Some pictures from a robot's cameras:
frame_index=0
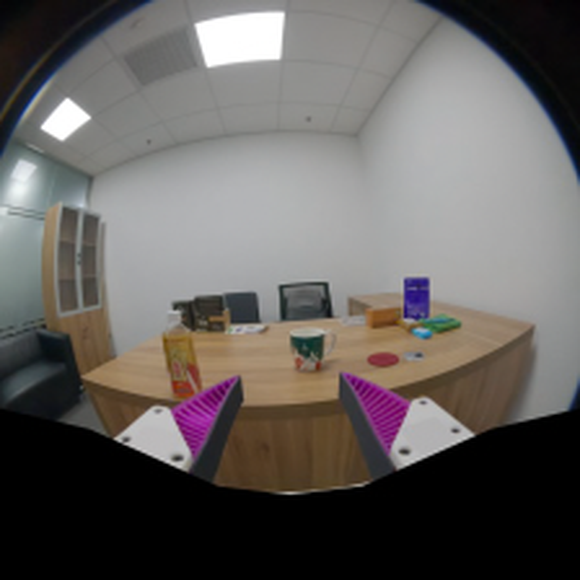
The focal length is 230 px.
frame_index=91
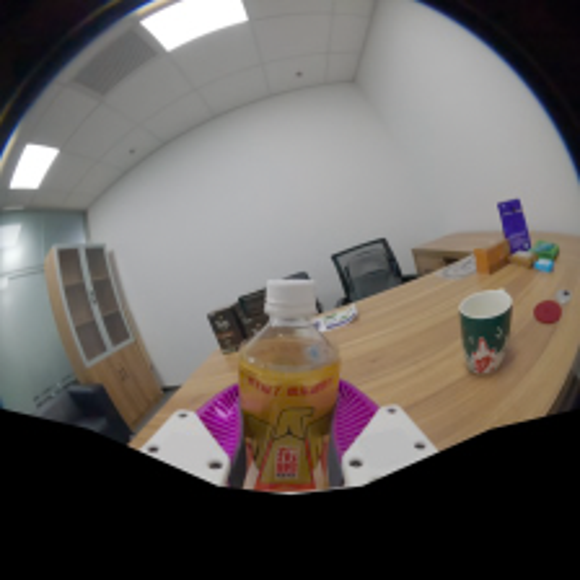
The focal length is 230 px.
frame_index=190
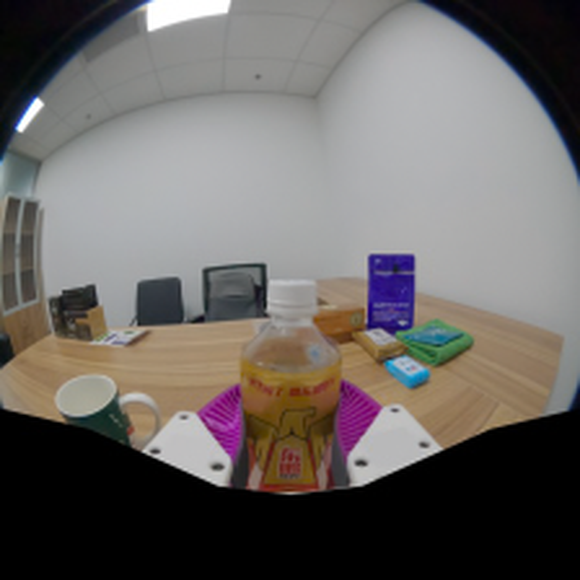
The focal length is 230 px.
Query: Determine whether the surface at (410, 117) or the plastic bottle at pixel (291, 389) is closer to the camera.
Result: the plastic bottle at pixel (291, 389)
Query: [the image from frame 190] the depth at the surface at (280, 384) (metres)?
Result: 0.09 meters
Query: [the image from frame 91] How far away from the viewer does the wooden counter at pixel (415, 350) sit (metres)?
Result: 0.34 meters
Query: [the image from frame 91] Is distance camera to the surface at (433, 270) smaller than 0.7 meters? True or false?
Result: false
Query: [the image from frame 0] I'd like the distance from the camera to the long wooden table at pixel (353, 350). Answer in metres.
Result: 0.65 meters
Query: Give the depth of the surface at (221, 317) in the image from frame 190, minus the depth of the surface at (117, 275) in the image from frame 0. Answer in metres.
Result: -0.73 meters
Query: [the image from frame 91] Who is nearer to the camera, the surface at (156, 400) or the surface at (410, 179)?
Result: the surface at (410, 179)
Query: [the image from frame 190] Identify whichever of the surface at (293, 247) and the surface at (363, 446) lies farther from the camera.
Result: the surface at (293, 247)
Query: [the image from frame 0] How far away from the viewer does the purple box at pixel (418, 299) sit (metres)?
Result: 0.86 meters
